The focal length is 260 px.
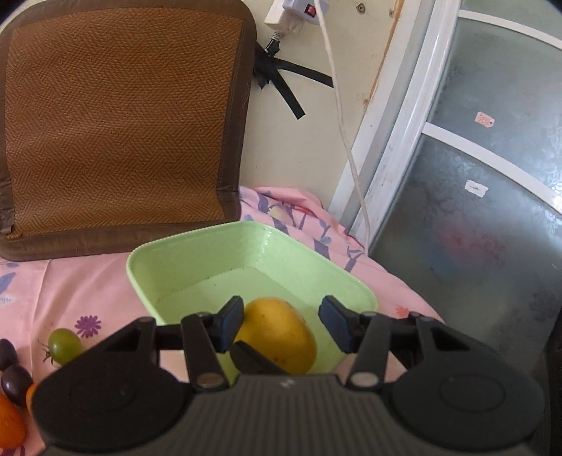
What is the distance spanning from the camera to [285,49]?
32.7 centimetres

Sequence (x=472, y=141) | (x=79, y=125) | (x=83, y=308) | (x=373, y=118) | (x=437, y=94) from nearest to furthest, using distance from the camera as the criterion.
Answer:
(x=83, y=308)
(x=79, y=125)
(x=472, y=141)
(x=437, y=94)
(x=373, y=118)

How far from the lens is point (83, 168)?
9.99 inches

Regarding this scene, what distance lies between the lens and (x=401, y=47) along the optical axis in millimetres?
383

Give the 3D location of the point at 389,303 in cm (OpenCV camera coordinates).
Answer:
(13.5, 8.3, 32.0)

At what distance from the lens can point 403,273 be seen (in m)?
0.474

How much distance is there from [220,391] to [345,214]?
53.2 cm

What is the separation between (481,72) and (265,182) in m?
0.456

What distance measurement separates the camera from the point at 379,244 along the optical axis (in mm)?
516

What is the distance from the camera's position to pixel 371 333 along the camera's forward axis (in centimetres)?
8.4

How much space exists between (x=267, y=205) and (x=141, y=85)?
0.874 feet

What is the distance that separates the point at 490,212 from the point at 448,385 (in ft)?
1.320

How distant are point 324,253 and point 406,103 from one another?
346 millimetres

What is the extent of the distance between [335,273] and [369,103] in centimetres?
40.3

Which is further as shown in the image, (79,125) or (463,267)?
(463,267)

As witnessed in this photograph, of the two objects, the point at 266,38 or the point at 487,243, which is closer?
the point at 266,38

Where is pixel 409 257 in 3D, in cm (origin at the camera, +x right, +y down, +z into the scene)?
(23.4, 3.2, 46.1)

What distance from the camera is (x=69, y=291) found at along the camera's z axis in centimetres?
18.0

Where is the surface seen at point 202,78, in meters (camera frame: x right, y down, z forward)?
(-0.110, -0.210, 0.279)

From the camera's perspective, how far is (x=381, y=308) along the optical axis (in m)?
0.306

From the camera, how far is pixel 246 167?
419 millimetres

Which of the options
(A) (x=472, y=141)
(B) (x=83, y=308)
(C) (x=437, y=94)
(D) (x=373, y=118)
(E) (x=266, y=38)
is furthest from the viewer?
(D) (x=373, y=118)

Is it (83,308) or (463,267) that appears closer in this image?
(83,308)
